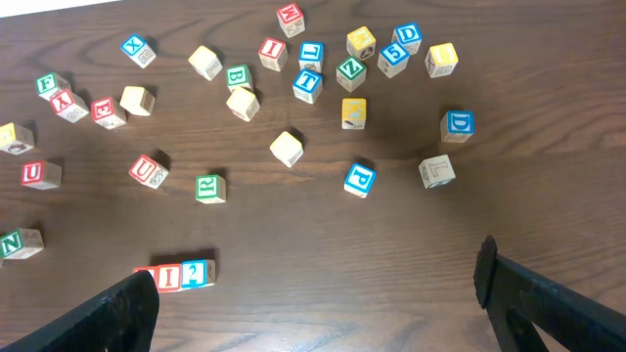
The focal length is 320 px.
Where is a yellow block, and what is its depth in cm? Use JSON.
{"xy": [362, 38], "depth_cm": 43.6}
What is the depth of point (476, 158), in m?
0.408
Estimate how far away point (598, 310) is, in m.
0.061
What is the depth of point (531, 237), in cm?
37.7
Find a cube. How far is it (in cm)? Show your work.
Pixel: (435, 166)
Edges: (422, 175), (451, 166)
Size in the image = √((451 - 422)² + (175 - 166)²) = 30 px
Physical size ≈ 3.5 cm
Depth = focal length × physical size / size in the image = 320 × 3.5 / 30 = 37.3 cm
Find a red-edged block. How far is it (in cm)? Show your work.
Pixel: (168, 272)
Edges: (169, 264), (169, 291)
Size in the image = 291 - 264 = 27 px
Physical size ≈ 3.1 cm
Depth = focal length × physical size / size in the image = 320 × 3.1 / 27 = 36.7 cm
